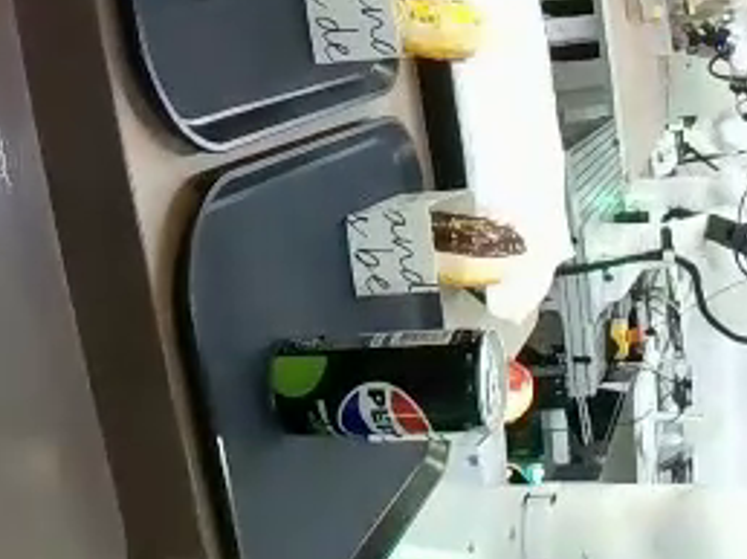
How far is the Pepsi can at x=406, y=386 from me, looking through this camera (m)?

0.501 meters.

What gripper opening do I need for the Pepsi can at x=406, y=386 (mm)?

54 millimeters.

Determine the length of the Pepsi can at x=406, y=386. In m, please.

0.117 meters.

